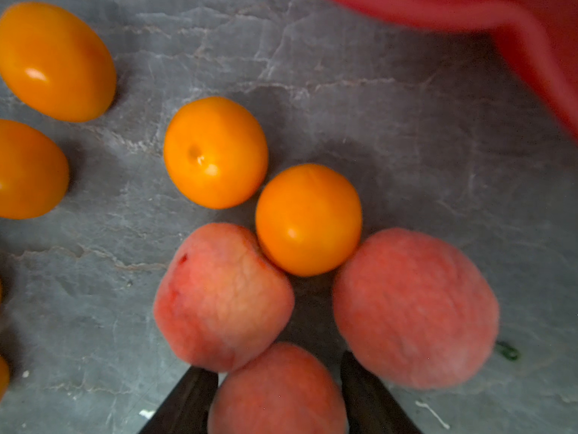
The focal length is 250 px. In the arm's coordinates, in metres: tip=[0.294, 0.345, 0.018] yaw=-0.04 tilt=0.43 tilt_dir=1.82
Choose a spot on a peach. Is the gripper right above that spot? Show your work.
Peach: at (415, 301)
Where the gripper would land: (279, 366)
Error right in the image ≈ 0.037 m
Error up in the image ≈ 0.033 m
Image right, in the arm's axes = (cos(yaw), sin(yaw)) = (cos(-0.04), sin(-0.04)) = (0.999, -0.040)
Image up, in the arm's axes = (-sin(yaw), cos(yaw)) = (0.040, 0.999)
Move = error right · image right + error up · image up = 0.037 · (0.999, -0.040) + 0.033 · (0.040, 0.999) = (0.038, 0.031) m
New position = tip + move = (0.294, 0.345) + (0.038, 0.031) = (0.332, 0.376) m
Length of the move = √(0.038² + 0.031²) = 0.049 m
Lined up (within 0.02 m)? 0.049 ≥ 0.02, so no
